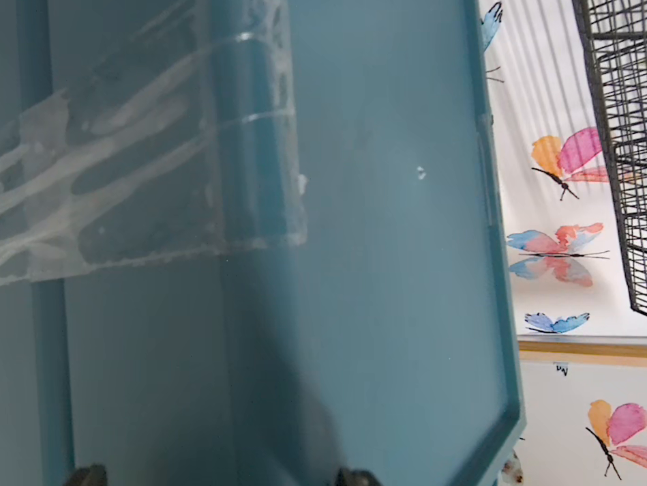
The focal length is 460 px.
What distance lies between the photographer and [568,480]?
843 millimetres

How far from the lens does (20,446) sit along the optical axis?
121mm

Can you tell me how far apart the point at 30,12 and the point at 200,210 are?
8.8cm

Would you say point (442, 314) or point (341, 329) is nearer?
point (341, 329)

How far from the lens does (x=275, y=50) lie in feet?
0.281

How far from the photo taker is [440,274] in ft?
0.530

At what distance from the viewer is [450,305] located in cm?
16.6

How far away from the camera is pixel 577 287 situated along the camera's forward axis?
0.813 meters

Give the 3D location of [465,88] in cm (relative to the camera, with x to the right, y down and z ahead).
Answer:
(5.5, -5.9, 20.4)

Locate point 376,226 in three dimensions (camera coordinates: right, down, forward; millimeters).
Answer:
(12, -4, 125)

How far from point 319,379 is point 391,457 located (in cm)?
3.9

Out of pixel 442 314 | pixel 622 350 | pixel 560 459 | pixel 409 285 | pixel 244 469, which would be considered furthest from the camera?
pixel 560 459

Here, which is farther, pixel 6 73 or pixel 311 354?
pixel 6 73

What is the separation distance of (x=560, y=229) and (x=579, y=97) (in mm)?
214

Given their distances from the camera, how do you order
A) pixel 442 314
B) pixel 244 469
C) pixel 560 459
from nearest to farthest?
pixel 244 469
pixel 442 314
pixel 560 459

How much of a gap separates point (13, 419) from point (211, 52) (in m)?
0.118

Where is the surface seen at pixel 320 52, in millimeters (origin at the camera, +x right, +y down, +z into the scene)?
(-1, -41, 108)

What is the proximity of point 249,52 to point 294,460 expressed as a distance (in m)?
0.067

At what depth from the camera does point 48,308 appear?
0.113m

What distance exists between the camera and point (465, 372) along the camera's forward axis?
6.73 inches

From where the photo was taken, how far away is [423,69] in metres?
0.168

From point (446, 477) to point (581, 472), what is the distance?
828 mm

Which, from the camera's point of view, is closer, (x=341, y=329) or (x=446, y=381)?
(x=341, y=329)
